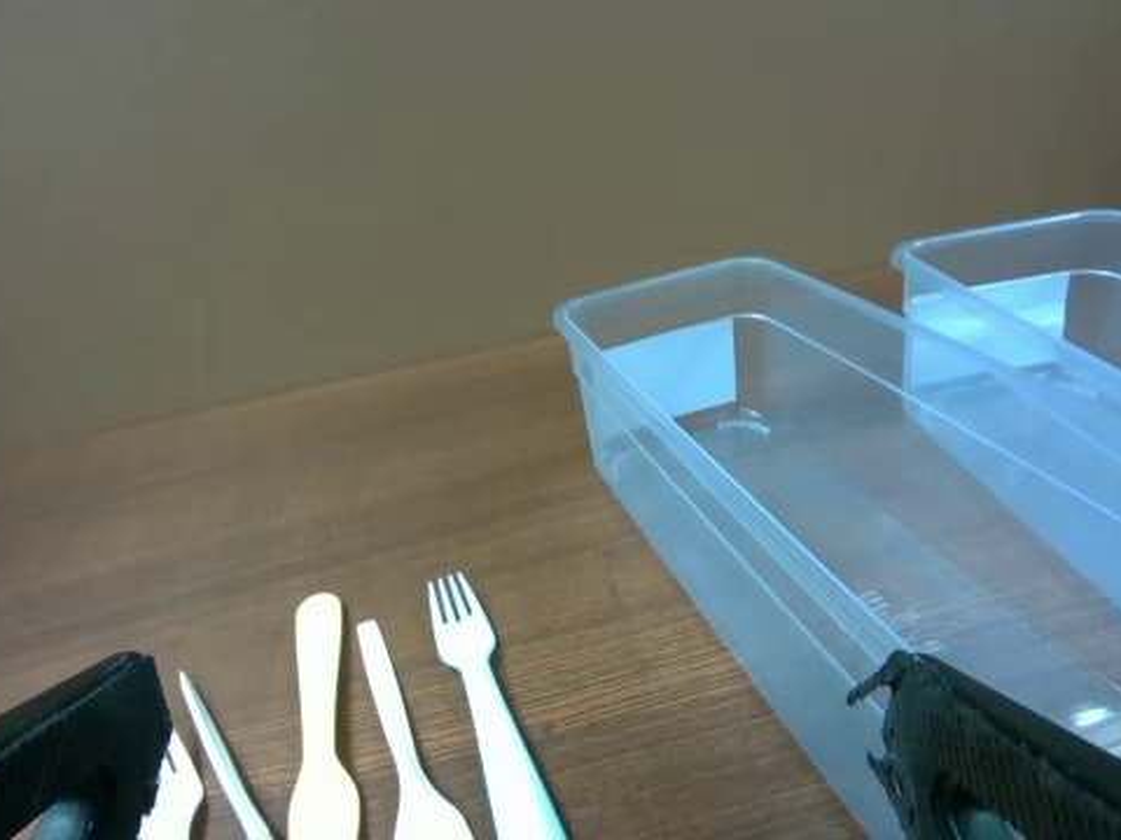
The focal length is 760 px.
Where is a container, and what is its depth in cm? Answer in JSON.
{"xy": [841, 474], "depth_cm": 41.1}
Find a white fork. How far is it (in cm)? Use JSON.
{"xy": [505, 747], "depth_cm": 29.4}
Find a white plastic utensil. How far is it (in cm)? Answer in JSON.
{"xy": [323, 803], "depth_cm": 28.5}
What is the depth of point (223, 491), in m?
0.503
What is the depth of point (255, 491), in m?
0.496
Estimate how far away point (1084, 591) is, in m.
0.314
